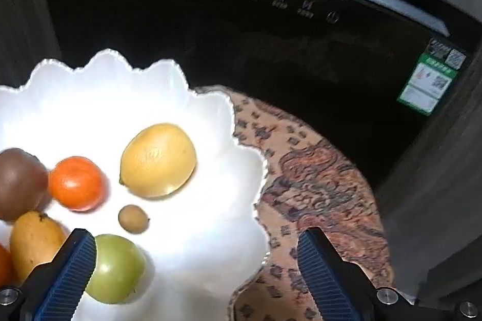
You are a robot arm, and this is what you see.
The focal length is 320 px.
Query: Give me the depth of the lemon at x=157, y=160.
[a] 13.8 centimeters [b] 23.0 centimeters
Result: b
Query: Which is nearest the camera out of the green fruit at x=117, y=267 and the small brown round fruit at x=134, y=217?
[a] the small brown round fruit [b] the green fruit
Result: b
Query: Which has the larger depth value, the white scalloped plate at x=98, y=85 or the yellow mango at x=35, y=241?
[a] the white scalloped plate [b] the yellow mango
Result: a
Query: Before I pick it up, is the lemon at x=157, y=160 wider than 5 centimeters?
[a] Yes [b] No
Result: a
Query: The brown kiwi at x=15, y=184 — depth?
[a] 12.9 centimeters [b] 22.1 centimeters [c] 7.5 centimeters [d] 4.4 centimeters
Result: b
